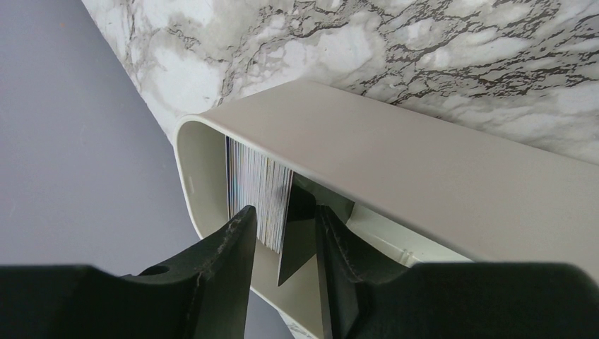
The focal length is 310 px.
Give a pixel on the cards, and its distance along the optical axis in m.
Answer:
(260, 194), 0.163 m

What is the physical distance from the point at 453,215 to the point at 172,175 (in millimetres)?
352

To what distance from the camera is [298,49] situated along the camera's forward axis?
7.07 inches

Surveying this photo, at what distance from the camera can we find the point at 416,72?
0.472ft

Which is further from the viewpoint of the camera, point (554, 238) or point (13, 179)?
point (13, 179)

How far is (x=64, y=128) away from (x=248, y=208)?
0.994 ft

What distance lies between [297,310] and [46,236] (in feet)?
0.895

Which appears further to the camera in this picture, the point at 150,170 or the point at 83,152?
the point at 150,170

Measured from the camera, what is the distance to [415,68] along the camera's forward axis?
0.143 m

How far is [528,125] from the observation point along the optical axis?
12.5cm

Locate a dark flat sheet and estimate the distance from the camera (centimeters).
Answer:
(297, 229), 16.1 centimeters

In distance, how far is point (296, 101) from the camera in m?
0.152

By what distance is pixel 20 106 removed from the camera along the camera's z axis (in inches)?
12.06

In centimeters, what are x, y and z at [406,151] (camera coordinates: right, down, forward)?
(4.1, -0.8, 11.9)

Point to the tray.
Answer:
(424, 162)

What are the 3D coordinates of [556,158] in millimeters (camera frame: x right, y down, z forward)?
(99, -6, 118)

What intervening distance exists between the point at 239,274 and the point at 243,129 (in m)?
0.057

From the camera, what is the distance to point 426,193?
100 millimetres

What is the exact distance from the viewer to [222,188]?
7.34 inches

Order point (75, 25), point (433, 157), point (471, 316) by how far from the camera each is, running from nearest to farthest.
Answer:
point (471, 316), point (433, 157), point (75, 25)
